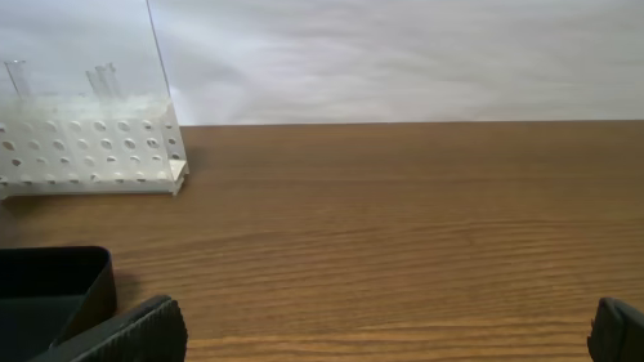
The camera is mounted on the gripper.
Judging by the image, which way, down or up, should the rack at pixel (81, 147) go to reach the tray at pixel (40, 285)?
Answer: down
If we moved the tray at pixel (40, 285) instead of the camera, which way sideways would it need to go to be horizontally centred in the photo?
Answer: right
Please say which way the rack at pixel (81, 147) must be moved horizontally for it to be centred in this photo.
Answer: right
